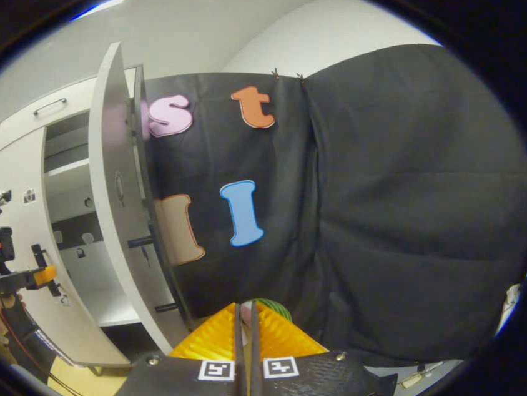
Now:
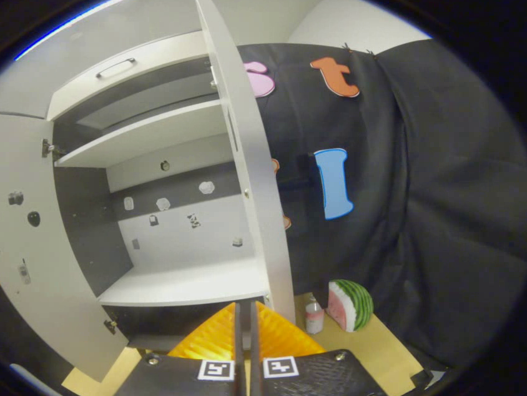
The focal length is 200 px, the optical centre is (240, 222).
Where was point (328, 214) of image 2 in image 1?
[238, 242]
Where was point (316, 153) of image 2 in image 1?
[225, 187]
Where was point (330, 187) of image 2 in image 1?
[239, 218]
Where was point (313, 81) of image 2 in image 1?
[230, 113]
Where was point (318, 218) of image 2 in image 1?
[229, 246]
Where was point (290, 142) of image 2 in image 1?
[199, 178]
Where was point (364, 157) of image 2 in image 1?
[273, 186]
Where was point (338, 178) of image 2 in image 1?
[246, 208]
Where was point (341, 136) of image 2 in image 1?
[251, 168]
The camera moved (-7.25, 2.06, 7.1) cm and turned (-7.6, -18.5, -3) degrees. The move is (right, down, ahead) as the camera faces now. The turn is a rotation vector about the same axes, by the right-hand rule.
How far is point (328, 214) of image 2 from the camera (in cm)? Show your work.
Same point in image 1: (238, 242)
Lens distortion: too large to triangulate
Depth by eye ≈ 64.8 cm
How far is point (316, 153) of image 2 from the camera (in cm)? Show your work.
Same point in image 1: (225, 187)
Lens distortion: too large to triangulate
Depth by eye ≈ 59.1 cm
